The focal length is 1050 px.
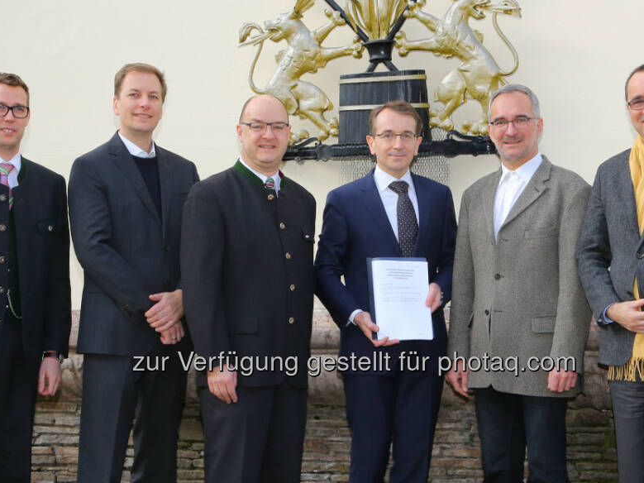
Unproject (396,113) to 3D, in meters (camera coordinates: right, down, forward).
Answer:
(0.29, -0.50, 4.16)

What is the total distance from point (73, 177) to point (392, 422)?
156 centimetres

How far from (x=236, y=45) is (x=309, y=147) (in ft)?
2.48

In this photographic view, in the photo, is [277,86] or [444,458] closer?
[444,458]

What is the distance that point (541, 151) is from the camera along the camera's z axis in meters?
5.68

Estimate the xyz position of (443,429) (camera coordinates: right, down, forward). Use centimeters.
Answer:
(59, 91, 502)

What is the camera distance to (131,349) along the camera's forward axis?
3.97 m

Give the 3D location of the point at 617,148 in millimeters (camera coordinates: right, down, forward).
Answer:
(1558, -491, 5528)

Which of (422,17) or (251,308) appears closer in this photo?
(251,308)

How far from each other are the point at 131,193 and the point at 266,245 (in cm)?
56

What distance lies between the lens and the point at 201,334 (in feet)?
12.5

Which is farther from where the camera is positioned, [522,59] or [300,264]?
[522,59]

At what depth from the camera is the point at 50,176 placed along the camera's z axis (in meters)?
4.17

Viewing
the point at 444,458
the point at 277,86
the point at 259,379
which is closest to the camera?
the point at 259,379

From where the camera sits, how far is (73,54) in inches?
251

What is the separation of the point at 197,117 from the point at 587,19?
2.26m

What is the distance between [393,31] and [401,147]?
1847 millimetres

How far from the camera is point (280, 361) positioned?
3939 mm

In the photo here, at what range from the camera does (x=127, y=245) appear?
4047 millimetres

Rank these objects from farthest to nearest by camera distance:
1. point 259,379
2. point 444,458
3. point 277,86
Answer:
point 277,86, point 444,458, point 259,379

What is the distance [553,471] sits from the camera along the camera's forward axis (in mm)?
3972

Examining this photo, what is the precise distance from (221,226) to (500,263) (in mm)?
1086

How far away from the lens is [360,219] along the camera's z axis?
13.8 feet
